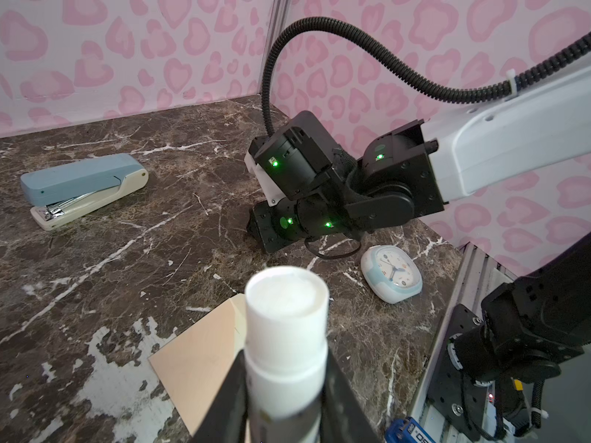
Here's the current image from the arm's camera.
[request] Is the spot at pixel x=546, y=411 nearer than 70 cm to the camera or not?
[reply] yes
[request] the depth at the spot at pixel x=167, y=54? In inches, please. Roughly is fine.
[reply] Looks like 21 in.
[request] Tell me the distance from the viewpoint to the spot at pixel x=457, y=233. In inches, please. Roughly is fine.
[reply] 25 in or so.
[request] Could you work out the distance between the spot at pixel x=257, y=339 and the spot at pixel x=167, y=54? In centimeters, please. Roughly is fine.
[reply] Around 67 cm.
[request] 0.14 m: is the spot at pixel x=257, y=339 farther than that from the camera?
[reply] no
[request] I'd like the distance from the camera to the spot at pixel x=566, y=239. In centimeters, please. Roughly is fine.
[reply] It's roughly 53 cm from the lens.
